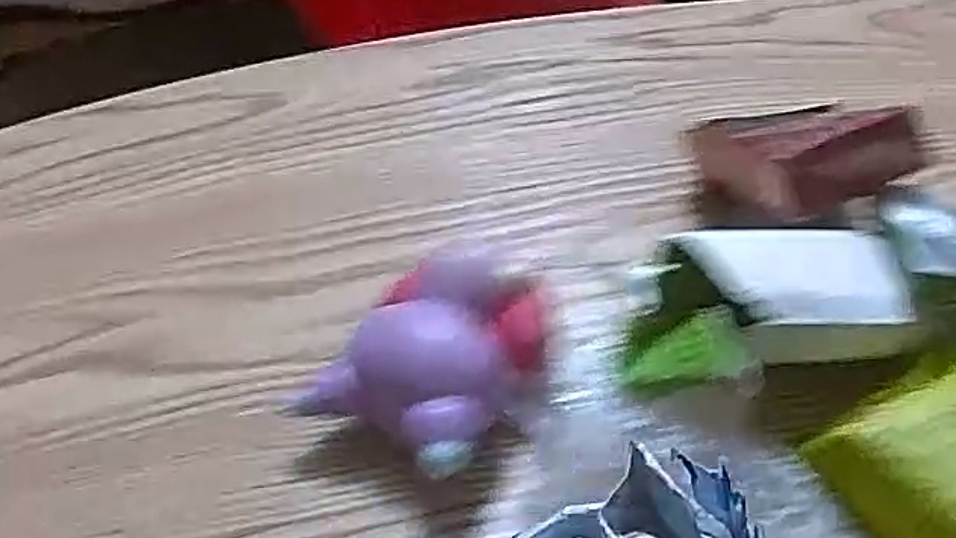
Before I pick it up, is the purple toy at (446,355) wider than 0.03 metres? Answer yes or no. Answer: yes
